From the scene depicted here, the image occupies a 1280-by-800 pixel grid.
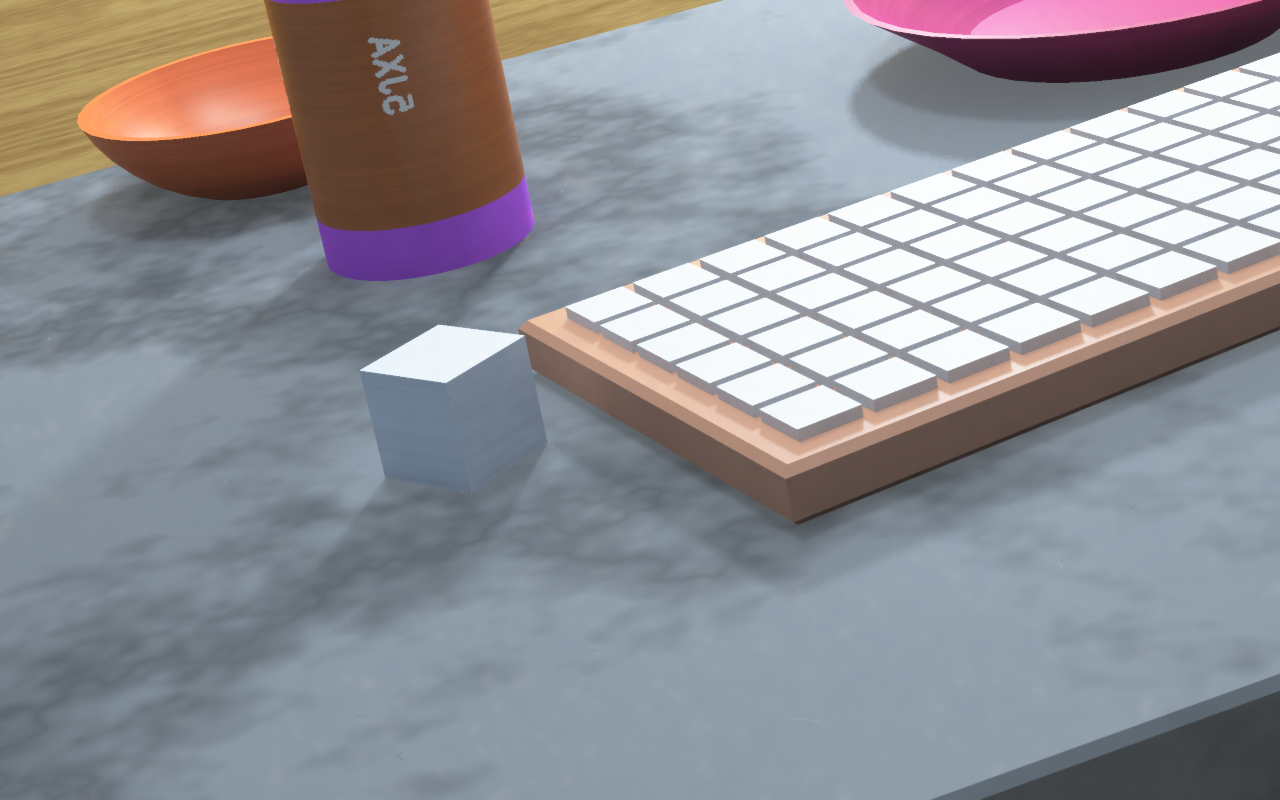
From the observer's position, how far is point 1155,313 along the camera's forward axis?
0.59 m

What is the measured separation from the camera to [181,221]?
0.84m

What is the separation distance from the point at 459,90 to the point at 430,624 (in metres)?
0.23

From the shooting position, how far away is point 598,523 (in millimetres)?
579

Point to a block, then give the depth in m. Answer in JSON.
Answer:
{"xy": [454, 407], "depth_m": 0.599}

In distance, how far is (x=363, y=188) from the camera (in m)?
0.74

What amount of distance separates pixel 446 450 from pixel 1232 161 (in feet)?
0.69

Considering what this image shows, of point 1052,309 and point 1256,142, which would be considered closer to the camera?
point 1052,309

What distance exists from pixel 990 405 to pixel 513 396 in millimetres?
111

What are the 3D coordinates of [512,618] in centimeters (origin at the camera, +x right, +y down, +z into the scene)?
(-2.6, 4.4, 54.4)

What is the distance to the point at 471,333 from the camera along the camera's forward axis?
622 mm

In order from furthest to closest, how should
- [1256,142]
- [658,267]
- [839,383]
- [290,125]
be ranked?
1. [290,125]
2. [658,267]
3. [1256,142]
4. [839,383]

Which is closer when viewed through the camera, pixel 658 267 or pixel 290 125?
pixel 658 267

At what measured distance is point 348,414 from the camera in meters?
0.67

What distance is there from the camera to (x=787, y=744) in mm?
479

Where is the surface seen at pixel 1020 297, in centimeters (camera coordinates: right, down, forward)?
(8.6, -2.3, 60.9)

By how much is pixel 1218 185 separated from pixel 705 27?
323 mm

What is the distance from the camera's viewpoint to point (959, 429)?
1.873 ft
